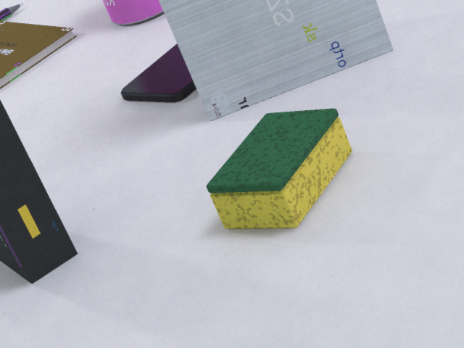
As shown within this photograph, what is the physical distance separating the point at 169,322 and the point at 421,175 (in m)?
0.185

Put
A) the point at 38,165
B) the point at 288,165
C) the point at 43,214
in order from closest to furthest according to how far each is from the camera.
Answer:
the point at 288,165 < the point at 43,214 < the point at 38,165

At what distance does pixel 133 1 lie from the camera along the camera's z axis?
4.246ft

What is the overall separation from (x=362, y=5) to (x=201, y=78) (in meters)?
0.133

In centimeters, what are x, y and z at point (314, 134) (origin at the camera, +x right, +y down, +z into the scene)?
(5.3, -2.6, 90.6)

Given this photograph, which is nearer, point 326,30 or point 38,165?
point 326,30

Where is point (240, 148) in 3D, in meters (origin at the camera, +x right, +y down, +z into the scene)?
(0.006, -0.017, 0.927)

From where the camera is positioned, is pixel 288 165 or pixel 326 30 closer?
pixel 288 165

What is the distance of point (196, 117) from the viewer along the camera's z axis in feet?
3.559

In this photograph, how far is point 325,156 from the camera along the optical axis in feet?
2.994

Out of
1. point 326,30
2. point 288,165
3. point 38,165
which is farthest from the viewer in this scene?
point 38,165

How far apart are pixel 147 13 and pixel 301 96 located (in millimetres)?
300

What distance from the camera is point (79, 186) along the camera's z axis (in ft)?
3.460

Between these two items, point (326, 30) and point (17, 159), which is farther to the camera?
point (326, 30)

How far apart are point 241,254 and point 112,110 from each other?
0.313 m

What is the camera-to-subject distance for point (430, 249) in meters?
0.808

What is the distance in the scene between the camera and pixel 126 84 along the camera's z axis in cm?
119.4

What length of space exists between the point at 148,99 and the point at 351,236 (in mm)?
337

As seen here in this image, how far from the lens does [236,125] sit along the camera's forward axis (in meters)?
1.045

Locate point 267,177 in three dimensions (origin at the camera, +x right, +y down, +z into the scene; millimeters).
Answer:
(22, 3, 878)

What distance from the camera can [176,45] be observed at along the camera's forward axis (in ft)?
3.958

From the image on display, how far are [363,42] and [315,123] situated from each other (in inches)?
6.07

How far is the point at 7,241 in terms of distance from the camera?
93.7 centimetres
